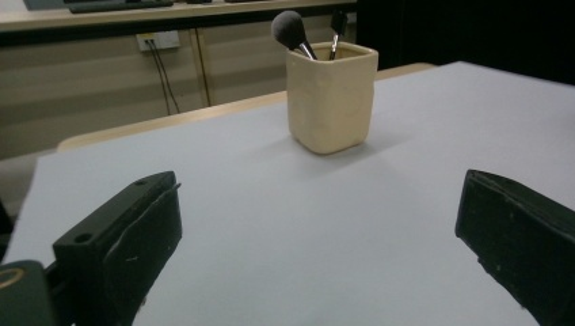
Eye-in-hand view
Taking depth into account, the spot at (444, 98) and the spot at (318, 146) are 0.29 m apart.
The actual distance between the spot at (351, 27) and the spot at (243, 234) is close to 1.79 m.
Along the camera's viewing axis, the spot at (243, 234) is 0.24 m out.
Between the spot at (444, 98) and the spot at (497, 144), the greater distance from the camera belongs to the spot at (444, 98).
